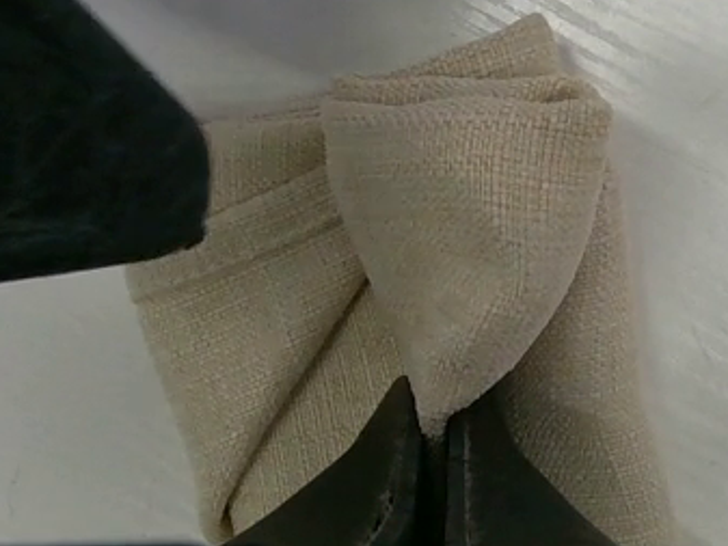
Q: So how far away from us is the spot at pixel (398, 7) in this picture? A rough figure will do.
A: 150 mm
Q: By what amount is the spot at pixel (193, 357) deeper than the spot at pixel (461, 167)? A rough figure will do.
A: 45 mm
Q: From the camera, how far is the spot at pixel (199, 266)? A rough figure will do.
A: 160 mm
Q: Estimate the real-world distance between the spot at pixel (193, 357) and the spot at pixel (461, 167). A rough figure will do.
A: 71 mm
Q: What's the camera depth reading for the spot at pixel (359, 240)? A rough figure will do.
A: 137 mm
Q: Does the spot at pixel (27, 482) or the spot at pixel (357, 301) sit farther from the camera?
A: the spot at pixel (27, 482)
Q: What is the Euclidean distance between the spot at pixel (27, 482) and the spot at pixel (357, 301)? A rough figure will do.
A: 84 mm
